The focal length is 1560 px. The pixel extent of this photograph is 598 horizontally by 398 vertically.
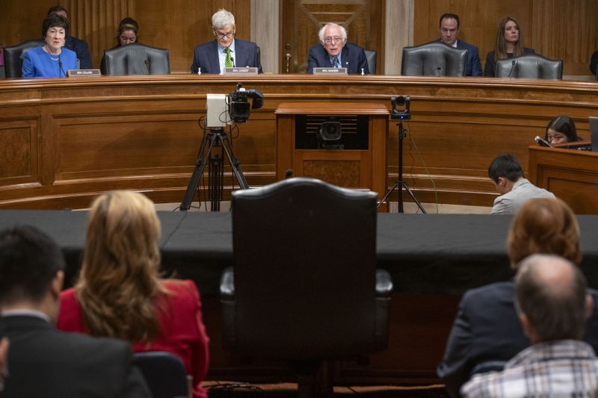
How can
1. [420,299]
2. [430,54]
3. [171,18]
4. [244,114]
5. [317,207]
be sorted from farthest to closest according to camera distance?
[171,18], [430,54], [244,114], [420,299], [317,207]

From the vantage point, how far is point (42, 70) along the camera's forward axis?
41.8ft

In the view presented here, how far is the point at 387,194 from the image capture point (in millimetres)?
11612

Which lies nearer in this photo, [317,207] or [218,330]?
[317,207]

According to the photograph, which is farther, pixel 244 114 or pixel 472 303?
pixel 244 114

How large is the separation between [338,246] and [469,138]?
7600 millimetres

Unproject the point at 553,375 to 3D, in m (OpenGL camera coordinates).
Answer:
(0.53, -0.37, -3.27)

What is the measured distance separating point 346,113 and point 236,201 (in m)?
6.44

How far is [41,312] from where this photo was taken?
10.9 feet

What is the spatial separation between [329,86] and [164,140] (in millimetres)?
1378

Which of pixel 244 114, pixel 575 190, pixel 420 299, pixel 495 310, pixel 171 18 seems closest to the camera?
pixel 495 310

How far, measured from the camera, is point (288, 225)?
4916 mm

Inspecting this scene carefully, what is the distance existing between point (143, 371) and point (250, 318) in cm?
136

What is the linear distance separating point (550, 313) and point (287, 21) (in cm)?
1439

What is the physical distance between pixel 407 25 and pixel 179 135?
530 cm

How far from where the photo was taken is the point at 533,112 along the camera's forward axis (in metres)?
12.0

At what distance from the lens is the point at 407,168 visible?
12.6m

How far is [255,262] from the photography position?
4.97 meters

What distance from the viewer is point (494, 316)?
3.95m

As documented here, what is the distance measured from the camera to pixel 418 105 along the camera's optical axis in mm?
12432

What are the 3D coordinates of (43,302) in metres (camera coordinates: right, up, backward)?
(-0.55, -0.22, -3.34)

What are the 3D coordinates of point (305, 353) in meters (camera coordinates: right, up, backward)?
(0.02, -0.51, -5.11)

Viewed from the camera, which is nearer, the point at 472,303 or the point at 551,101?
the point at 472,303
